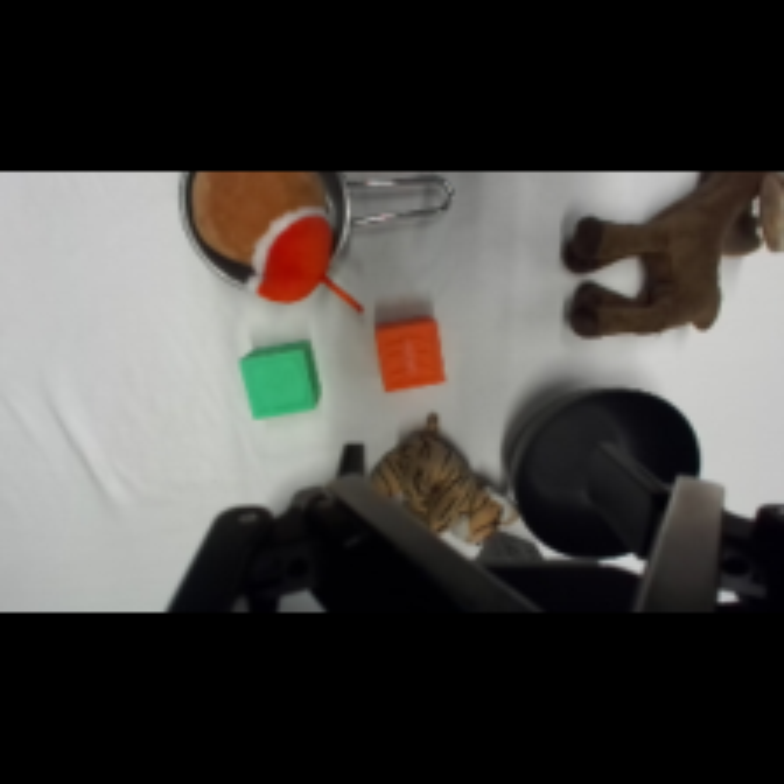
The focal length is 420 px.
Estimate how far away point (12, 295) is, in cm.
38.7
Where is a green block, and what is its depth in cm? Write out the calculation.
Pixel: (285, 379)
Edges: (275, 348), (288, 413)
Apparent span = sqrt((288 - 275)^2 + (413 - 348)^2) = 66 px
Physical span: about 5.8 cm
Distance from the camera = focal length * physical span / apparent span = 420 * 5.8 / 66 = 36.9 cm
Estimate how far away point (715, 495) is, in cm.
10.2
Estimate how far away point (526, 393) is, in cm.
43.6
